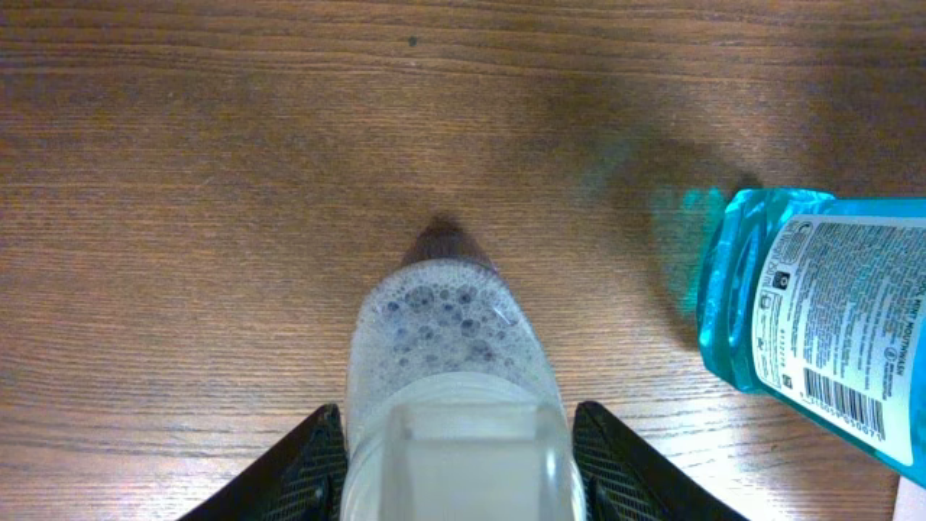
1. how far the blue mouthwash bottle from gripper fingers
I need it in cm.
11.2 cm.
